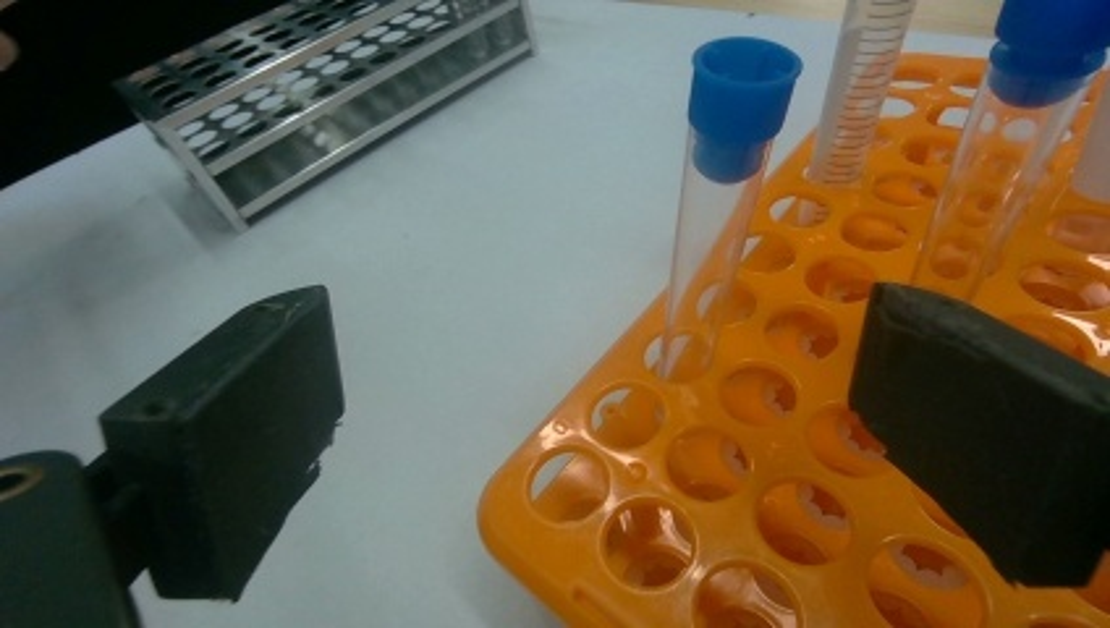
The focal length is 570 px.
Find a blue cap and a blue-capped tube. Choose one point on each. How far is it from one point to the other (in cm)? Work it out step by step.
Blue cap: at (744, 69), depth ≈ 9.1 cm
Blue-capped tube: at (1051, 48), depth ≈ 8.3 cm
Offset across the image ≈ 4.2 cm
Depth offset = 9.1 − 8.3 = 0.8 cm
Total distance = √(offset across the image² + depth offset²) = √(4.2² + 0.8²) = 4.3 cm
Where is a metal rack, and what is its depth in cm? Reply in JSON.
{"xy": [284, 95], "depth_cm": 33.4}
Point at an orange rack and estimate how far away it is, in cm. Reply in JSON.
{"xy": [700, 503], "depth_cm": 12.1}
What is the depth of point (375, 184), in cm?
33.8
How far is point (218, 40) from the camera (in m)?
0.358
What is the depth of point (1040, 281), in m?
0.143
